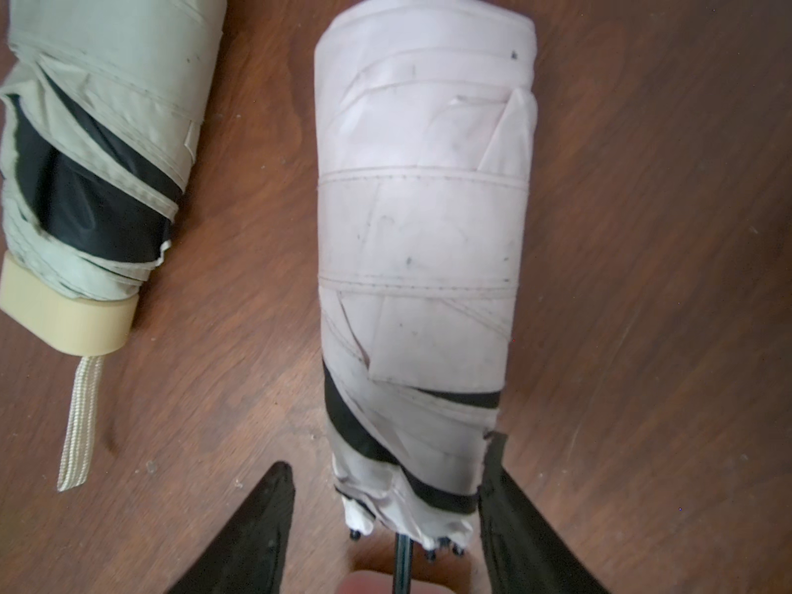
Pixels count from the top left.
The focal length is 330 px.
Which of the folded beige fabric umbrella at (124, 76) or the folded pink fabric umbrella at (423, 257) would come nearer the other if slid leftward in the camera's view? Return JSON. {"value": "the folded pink fabric umbrella"}
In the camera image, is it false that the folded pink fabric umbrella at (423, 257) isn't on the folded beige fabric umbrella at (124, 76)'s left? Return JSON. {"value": "no"}
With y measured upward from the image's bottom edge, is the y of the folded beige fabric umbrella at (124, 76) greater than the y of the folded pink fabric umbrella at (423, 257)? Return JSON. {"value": "yes"}
